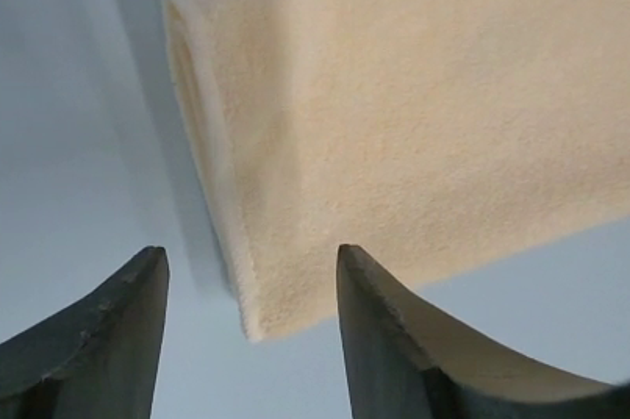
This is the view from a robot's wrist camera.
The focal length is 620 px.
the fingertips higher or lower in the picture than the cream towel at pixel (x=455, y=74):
lower
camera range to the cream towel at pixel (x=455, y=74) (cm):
18.6
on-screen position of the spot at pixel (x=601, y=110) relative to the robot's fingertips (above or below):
above
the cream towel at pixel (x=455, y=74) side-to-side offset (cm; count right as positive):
6.3
